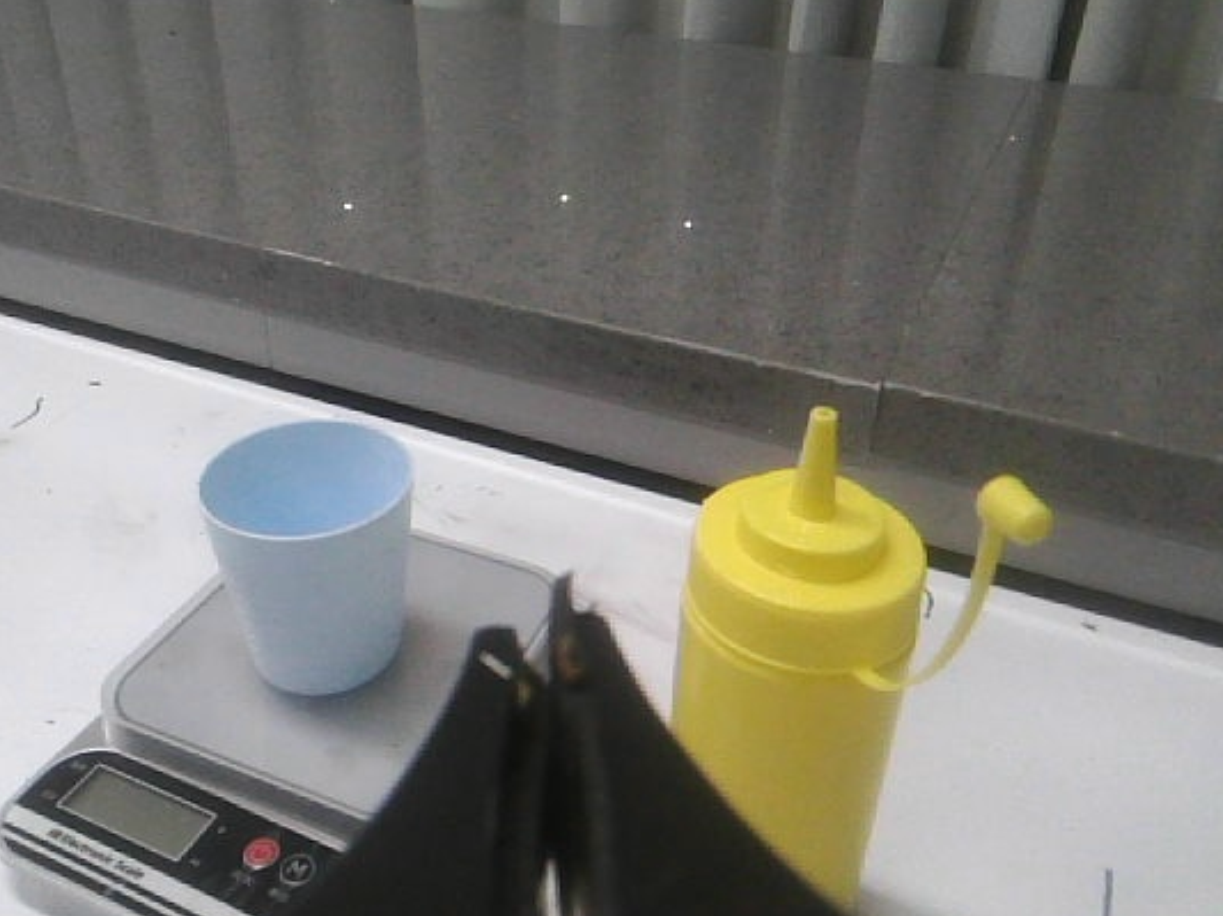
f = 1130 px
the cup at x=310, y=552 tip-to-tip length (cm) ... 10.2
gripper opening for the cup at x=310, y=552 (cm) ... 6.5
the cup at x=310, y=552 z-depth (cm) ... 37.1
